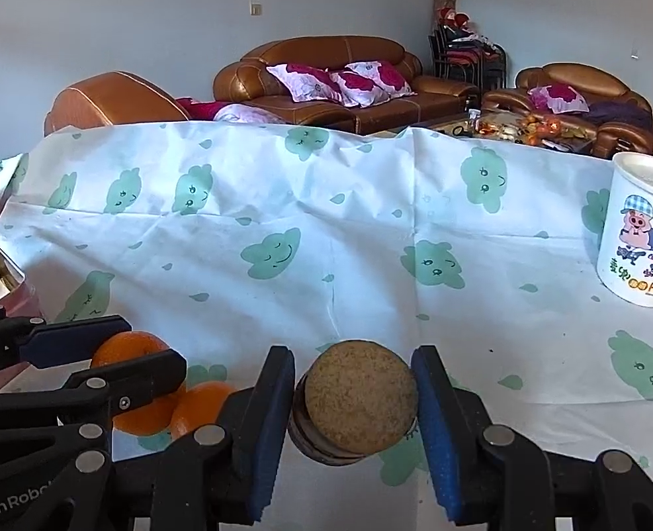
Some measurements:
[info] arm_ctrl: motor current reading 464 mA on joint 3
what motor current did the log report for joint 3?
464 mA
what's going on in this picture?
a black robot gripper holds a round brown object above a white tablecloth with green cartoon shapes, with brown leather sofas in the background.
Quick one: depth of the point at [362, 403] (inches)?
4.0 inches.
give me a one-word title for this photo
grip
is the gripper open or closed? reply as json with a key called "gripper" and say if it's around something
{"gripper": "partly open, with its jaws around an object"}
